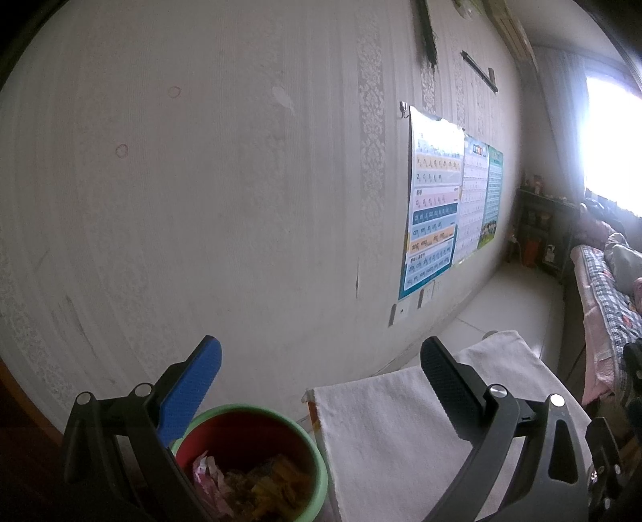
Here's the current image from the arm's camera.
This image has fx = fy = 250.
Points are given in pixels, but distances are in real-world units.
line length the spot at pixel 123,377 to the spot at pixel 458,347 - 129cm
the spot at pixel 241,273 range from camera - 41cm
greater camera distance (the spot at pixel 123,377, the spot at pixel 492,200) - the spot at pixel 492,200
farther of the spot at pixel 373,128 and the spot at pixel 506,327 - the spot at pixel 506,327
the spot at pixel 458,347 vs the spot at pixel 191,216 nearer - the spot at pixel 191,216
